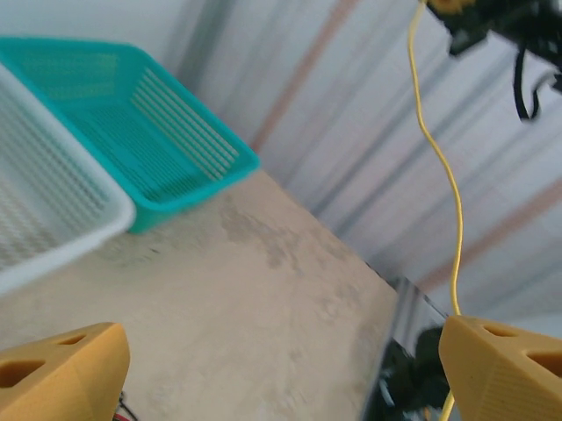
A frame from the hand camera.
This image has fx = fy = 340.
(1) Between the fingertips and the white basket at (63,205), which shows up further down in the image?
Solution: The fingertips are further down in the image.
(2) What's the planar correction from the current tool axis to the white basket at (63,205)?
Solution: Go 27.0 centimetres left and 11.1 centimetres down.
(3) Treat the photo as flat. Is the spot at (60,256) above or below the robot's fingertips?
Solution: In the photo, the spot at (60,256) is above the robot's fingertips.
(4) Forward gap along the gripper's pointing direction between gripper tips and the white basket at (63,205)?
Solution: 31.1 centimetres from the fingertips.
